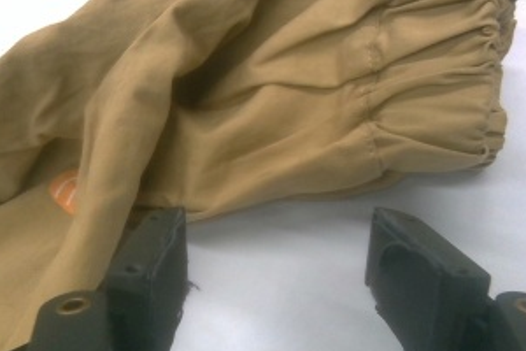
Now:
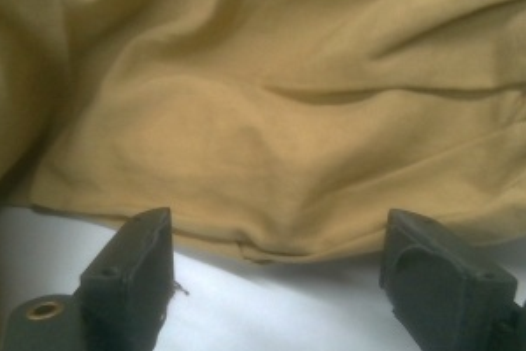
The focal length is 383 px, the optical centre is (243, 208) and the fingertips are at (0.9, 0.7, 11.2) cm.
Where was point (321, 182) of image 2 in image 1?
[215, 152]
